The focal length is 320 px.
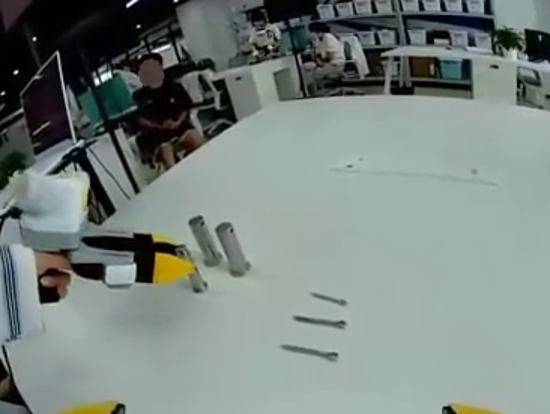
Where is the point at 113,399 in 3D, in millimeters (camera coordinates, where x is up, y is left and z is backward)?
(-186, 165, -248)

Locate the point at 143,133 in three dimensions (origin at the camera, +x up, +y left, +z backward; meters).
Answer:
(0.613, 1.010, -2.317)

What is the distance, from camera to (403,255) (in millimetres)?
336

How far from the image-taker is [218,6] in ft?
16.318

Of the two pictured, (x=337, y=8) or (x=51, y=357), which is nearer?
(x=51, y=357)

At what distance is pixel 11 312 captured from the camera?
204 mm

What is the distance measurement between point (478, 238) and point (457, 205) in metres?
0.077

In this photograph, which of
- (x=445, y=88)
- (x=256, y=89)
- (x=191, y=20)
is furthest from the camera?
(x=191, y=20)

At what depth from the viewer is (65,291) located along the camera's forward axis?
0.893 ft

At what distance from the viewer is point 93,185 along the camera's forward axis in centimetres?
85.2

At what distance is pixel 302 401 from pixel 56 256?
0.256 m

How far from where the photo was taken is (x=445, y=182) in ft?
1.477

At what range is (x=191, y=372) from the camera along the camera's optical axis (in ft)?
0.865

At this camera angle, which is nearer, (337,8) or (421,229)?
(421,229)

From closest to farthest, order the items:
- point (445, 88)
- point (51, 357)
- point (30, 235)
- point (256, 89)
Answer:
point (30, 235), point (51, 357), point (256, 89), point (445, 88)

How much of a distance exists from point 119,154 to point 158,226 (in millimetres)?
1598

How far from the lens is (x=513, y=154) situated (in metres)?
0.496

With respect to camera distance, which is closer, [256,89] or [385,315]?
[385,315]

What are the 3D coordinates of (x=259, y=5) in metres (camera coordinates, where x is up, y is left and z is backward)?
(3.609, 0.239, -4.829)

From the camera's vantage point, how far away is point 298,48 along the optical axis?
3.757m

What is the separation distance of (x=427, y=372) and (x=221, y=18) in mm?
6140

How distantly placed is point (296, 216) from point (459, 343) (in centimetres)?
28.5

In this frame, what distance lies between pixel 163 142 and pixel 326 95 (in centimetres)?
264.9
